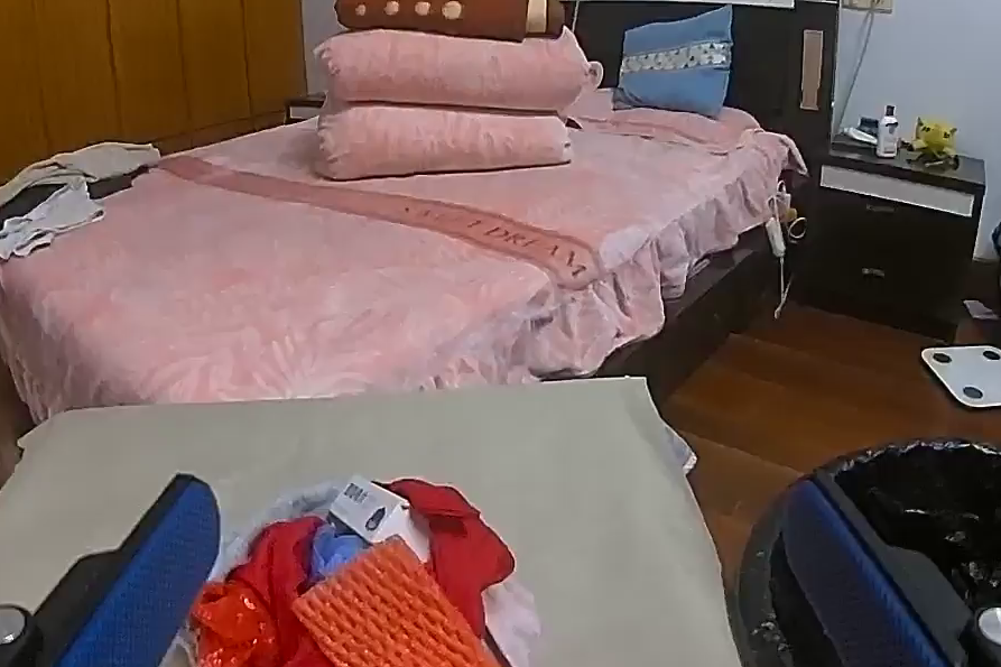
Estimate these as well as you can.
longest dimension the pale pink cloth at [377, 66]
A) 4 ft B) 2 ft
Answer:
B
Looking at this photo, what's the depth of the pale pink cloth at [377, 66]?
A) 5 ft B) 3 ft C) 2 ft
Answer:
A
